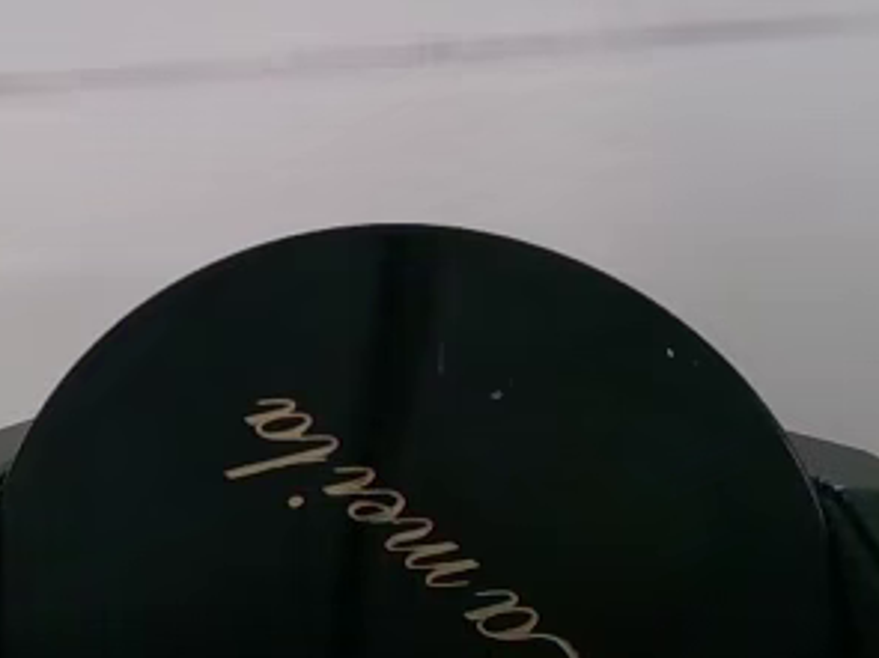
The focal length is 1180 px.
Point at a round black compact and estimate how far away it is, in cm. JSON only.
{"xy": [421, 611], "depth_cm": 6.9}
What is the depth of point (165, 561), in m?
0.070
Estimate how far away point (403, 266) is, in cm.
8.1
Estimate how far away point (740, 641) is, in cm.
6.8
